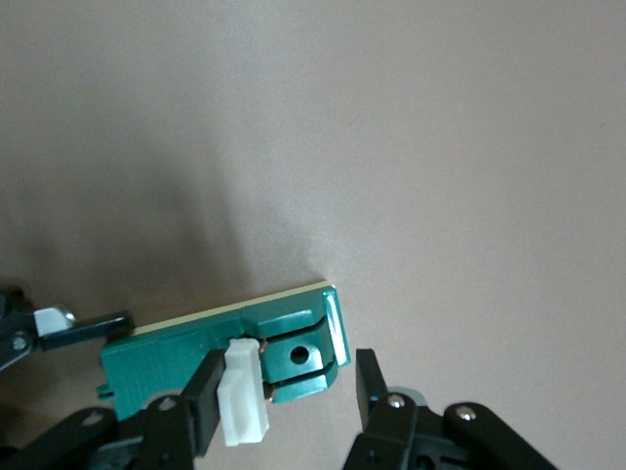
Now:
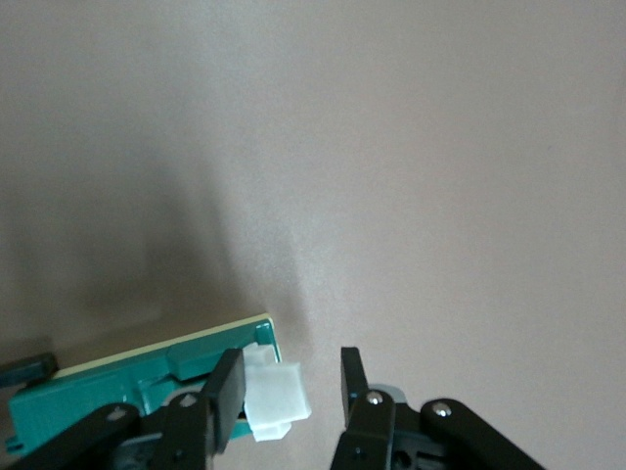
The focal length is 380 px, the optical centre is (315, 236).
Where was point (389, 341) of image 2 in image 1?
[444, 313]
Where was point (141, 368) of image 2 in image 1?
[218, 327]
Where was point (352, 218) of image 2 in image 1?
[412, 191]
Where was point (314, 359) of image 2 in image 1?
[372, 328]
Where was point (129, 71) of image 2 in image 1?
[201, 41]
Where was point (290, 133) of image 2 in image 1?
[354, 105]
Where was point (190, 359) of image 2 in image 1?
[267, 319]
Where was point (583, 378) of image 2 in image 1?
out of view
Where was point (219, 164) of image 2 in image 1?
[286, 135]
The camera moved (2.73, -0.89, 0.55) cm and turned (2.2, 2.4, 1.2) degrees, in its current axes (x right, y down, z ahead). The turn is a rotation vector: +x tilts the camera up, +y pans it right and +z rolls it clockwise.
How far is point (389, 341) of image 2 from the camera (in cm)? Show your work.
Match in image 1: (444, 313)
Lens distortion: small
Without the rotation = (444, 313) rotated by (-2.2, -2.4, -1.2) degrees = (429, 325)
Disparity in x = 429 - 389 = 40 px
Pixels from centre = 429 - 315 = 114 px
Depth = (focal length × move right - pixels from centre × move ahead) / disparity = (380 × 2.73 - 114 × 0.55) / 40 = (1037.4 - 62.7) / 40 = 974.7 / 40 = 24.4 cm
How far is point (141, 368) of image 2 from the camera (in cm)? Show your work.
Match in image 1: (218, 327)
Lens distortion: small
Without the rotation = (218, 327) rotated by (-2.2, -2.4, -1.2) degrees = (202, 346)
Disparity in x = 202 - 141 = 61 px
Pixels from centre = 202 - 315 = -113 px
Depth = (focal length × move right - pixels from centre × move ahead) / disparity = (380 × 2.73 - (-113) × 0.55) / 61 = (1037.4 - (-62.15)) / 61 = 1099.55 / 61 = 18.0 cm
